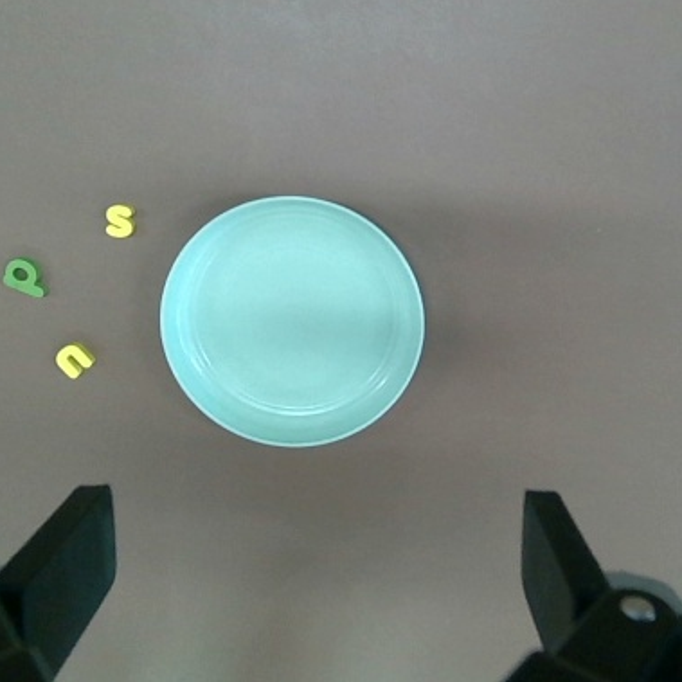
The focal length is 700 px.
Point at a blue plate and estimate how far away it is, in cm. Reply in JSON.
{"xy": [292, 305], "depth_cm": 54.1}
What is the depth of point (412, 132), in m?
0.519
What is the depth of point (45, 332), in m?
0.551
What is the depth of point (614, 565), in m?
0.596
